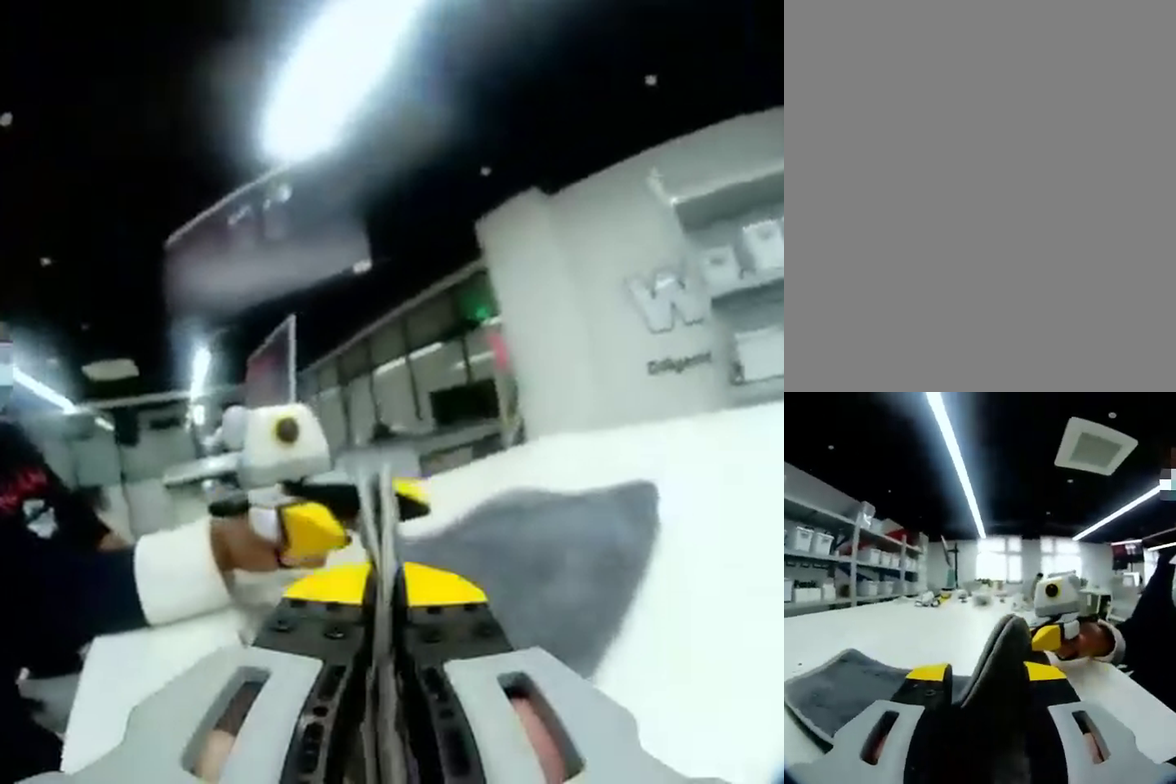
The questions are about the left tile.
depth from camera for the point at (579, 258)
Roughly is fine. roughly 229 cm
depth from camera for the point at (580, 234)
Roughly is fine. roughly 225 cm
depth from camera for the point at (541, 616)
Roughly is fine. roughly 17 cm
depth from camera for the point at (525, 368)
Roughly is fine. roughly 260 cm
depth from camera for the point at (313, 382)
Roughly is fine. roughly 623 cm
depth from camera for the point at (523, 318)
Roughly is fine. roughly 257 cm
